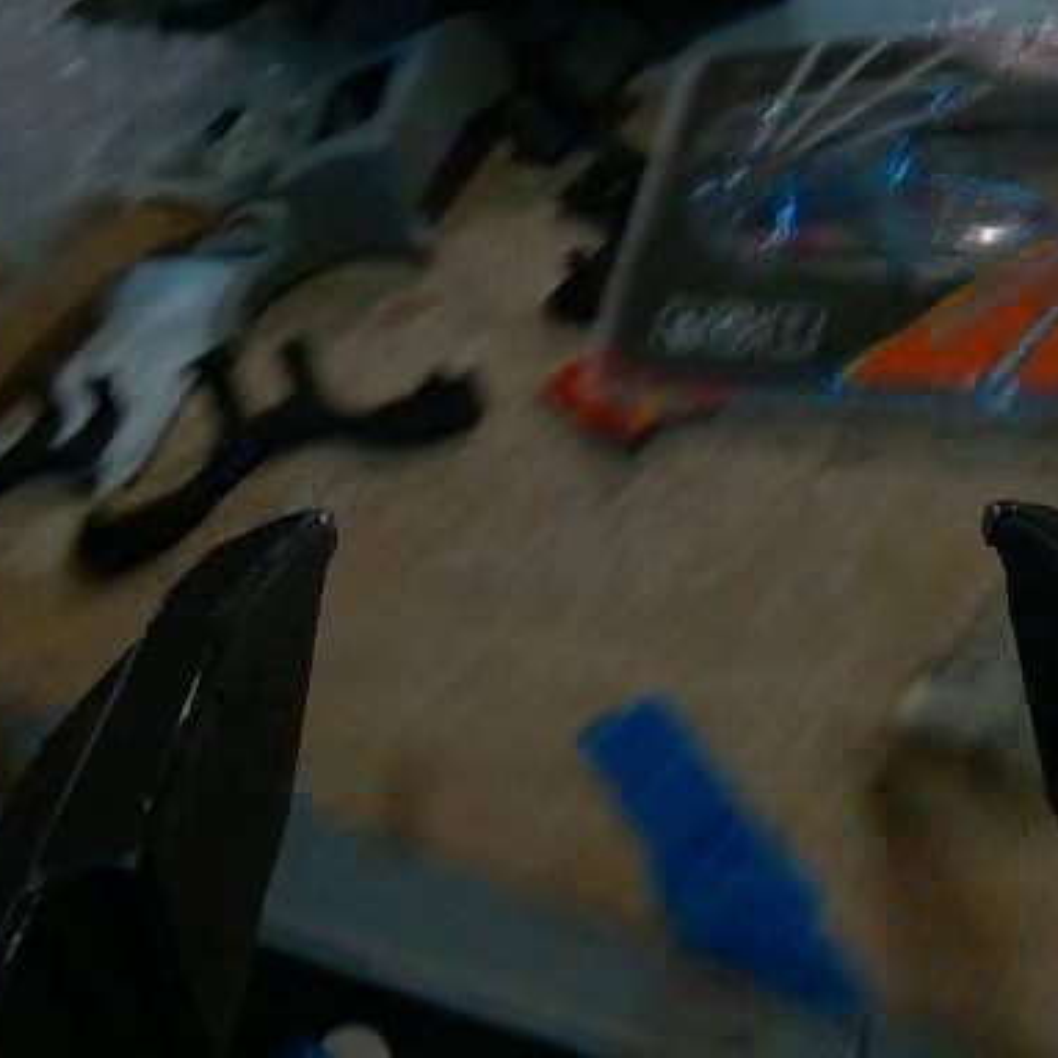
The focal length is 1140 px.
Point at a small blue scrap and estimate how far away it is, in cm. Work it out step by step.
Pixel: (700, 841)
Edge pixels: (638, 703), (787, 997)
Size in the image = √((787 - 638)² + (997 - 703)²) = 330 px
Real size ≈ 4.8 cm
Distance from the camera = focal length · real size / size in the image = 1140 · 4.8 / 330 = 16.6 cm
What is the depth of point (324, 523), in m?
0.10
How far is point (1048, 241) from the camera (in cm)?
21.6
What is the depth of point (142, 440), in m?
0.27
